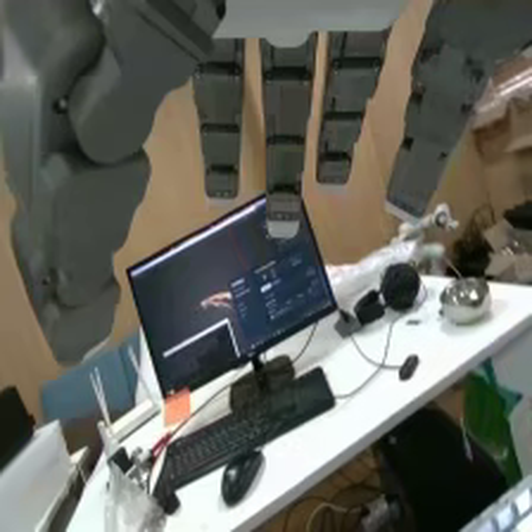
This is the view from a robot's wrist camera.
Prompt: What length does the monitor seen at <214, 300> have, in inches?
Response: 21.2 inches

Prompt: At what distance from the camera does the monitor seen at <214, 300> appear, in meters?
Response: 0.958 meters

